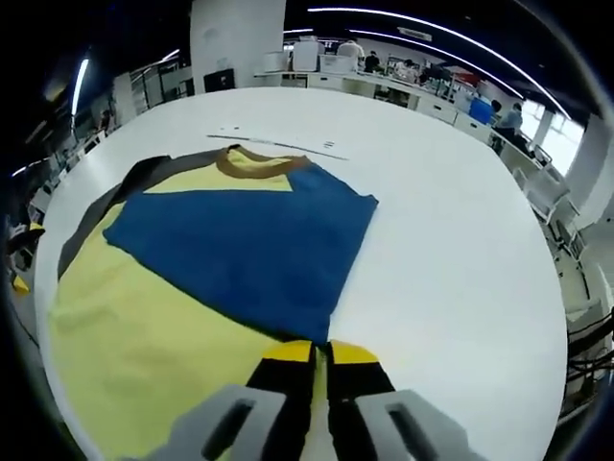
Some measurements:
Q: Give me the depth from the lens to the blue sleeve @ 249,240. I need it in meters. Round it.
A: 0.15 meters.
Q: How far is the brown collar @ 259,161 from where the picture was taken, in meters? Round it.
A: Estimated at 0.23 meters.
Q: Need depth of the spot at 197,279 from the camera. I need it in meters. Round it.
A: That's 0.13 meters.
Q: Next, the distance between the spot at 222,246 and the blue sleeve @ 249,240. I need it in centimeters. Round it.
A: 2 centimeters or so.
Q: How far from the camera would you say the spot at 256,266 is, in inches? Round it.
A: I'd say 5 inches.
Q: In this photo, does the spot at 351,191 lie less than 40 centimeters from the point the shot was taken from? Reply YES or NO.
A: YES.
